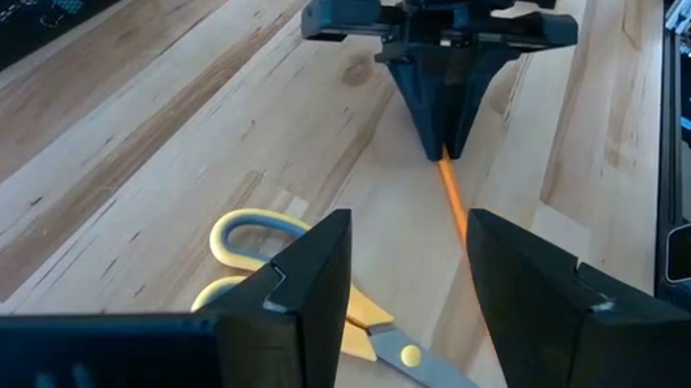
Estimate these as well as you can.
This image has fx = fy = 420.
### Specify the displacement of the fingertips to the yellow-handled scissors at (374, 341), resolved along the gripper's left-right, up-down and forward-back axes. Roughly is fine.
Left 1 cm, down 11 cm, forward 8 cm

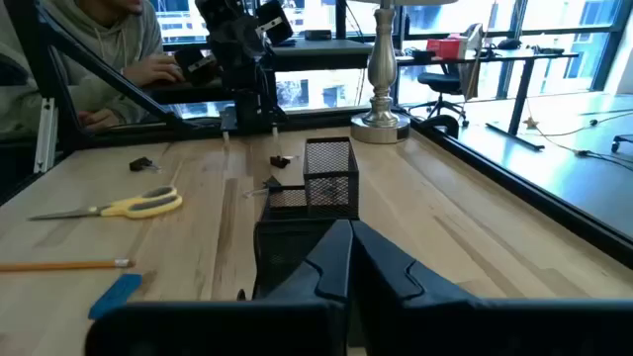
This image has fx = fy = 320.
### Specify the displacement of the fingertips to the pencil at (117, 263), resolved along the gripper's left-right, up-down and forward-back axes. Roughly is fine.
Left 23 cm, down 15 cm, forward 19 cm

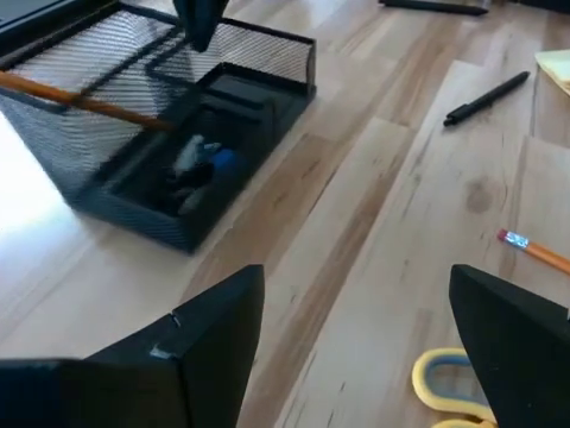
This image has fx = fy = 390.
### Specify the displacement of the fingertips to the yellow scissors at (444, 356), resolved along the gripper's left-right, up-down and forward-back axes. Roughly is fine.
Right 5 cm, down 9 cm, forward 8 cm

